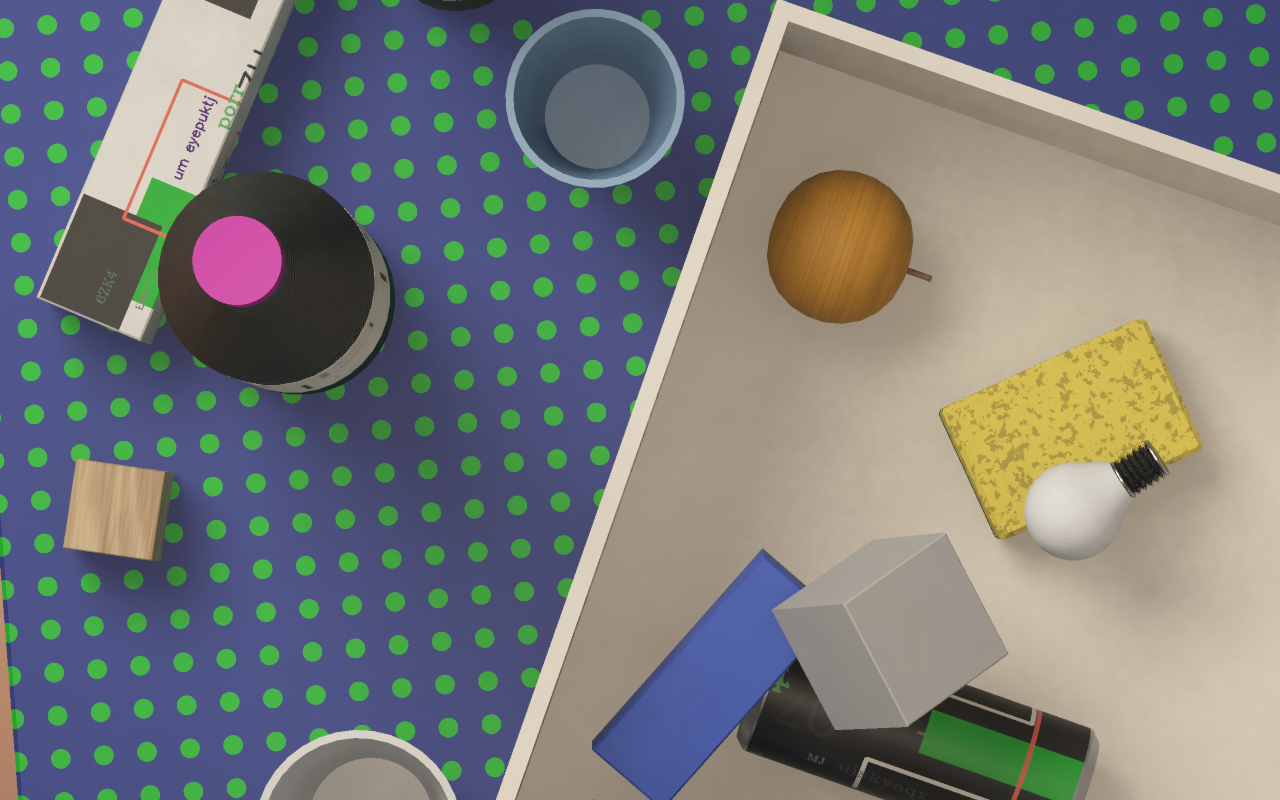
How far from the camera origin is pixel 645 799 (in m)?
1.956

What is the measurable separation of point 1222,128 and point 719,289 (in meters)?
0.210

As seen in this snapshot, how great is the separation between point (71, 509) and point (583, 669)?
211 millimetres

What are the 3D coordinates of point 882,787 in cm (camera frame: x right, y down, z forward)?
(9.4, 15.0, 191.4)

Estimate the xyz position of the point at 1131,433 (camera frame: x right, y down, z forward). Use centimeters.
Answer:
(19.2, 1.3, 193.1)

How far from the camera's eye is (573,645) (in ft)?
6.420

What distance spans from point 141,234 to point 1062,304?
364 millimetres

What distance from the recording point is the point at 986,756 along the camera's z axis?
1903mm

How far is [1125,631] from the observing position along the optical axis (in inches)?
77.04

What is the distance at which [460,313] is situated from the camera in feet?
6.440

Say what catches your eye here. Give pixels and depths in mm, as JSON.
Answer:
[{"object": "can", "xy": [927, 751], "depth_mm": 1903}, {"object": "bulb", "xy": [1087, 502], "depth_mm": 1893}]

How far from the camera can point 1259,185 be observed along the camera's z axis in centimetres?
184.4

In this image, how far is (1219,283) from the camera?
77.17 inches

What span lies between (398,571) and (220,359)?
0.716ft

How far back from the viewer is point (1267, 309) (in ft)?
6.430
